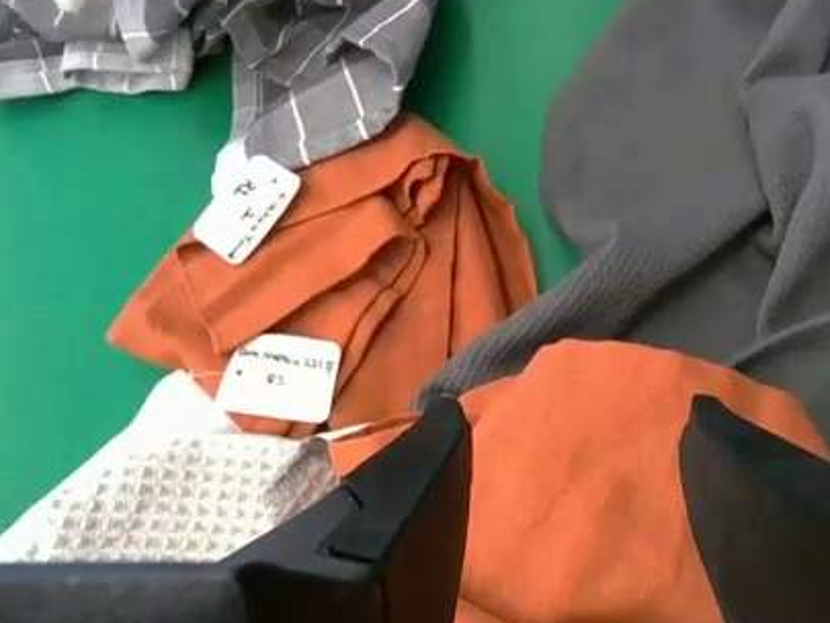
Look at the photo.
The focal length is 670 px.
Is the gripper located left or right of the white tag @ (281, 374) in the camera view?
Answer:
Right
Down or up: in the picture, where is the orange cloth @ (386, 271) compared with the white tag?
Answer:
Up
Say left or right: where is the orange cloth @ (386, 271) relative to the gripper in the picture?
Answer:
Left
